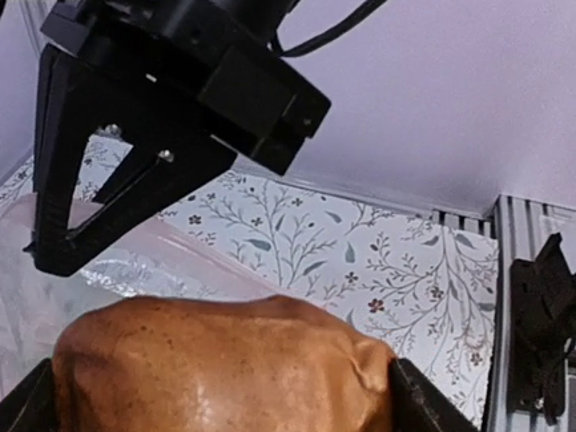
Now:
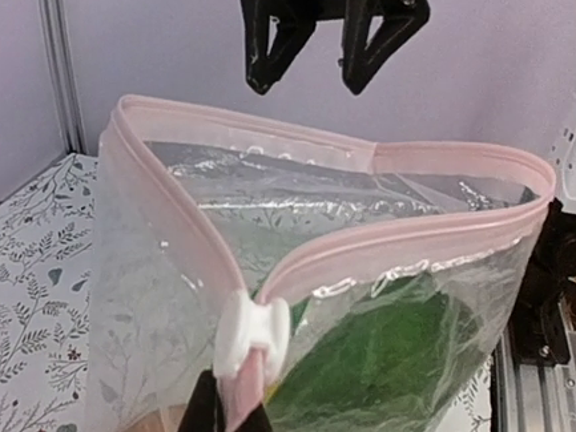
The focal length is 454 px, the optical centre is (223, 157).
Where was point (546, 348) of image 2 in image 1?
[541, 401]
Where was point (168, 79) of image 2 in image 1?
hidden
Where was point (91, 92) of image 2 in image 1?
hidden
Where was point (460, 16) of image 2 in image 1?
[502, 4]
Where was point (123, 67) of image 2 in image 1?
hidden
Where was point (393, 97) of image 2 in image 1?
[414, 87]
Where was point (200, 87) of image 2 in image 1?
hidden
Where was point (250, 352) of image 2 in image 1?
moved
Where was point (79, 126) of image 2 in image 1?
hidden
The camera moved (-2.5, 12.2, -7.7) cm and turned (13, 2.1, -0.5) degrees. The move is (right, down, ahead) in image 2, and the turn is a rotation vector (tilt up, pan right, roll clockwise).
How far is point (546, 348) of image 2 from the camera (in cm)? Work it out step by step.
Same point in image 1: (541, 401)
Lens distortion: too large to triangulate
Depth ≈ 35.9 cm
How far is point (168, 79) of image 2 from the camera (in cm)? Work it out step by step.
Same point in image 1: hidden, so can't triangulate
Depth ≈ 72.9 cm
